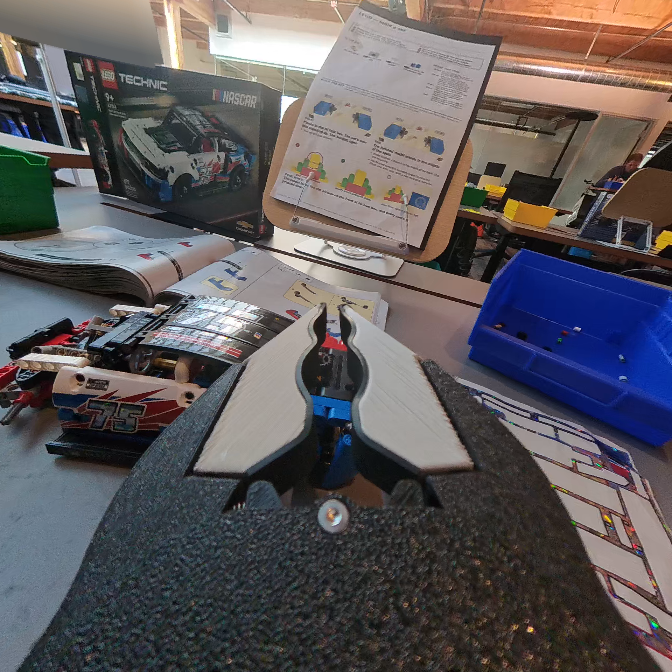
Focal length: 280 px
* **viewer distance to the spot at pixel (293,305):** 38.0 cm
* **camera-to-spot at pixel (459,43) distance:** 53.4 cm
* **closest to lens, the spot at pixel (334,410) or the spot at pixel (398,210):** the spot at pixel (334,410)
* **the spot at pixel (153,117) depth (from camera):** 57.6 cm
